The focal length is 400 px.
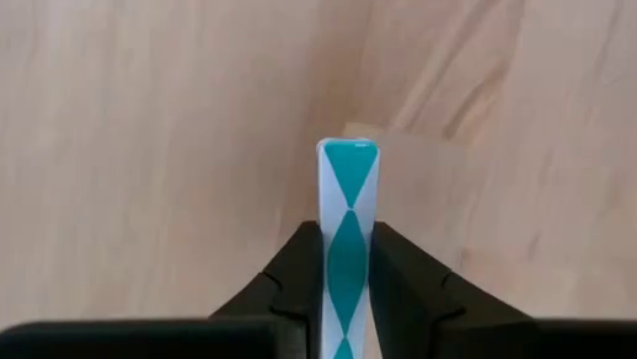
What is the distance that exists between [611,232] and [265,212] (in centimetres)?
12.0

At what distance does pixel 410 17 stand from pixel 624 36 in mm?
69

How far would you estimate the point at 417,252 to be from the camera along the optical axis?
0.084 m

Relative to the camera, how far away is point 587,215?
137mm

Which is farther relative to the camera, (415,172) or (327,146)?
(415,172)

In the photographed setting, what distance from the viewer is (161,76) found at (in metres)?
0.118

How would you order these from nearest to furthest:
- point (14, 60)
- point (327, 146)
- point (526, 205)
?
point (327, 146), point (14, 60), point (526, 205)

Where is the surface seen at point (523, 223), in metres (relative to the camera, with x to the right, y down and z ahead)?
(0.069, 0.015, 0.136)

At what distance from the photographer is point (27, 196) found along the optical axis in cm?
12.3

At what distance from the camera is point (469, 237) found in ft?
0.446

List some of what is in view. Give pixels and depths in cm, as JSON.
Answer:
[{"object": "teal-and-white diamond-patterned handle", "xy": [346, 256], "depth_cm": 9.9}]

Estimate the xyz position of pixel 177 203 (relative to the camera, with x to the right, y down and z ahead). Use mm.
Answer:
(-45, 8, 127)

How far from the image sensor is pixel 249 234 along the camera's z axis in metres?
0.130

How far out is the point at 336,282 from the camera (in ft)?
0.326

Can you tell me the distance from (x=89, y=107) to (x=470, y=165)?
0.121 meters

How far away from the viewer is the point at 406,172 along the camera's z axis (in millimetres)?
130

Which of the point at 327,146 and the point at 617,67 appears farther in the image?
the point at 617,67

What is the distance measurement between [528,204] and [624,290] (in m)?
0.051
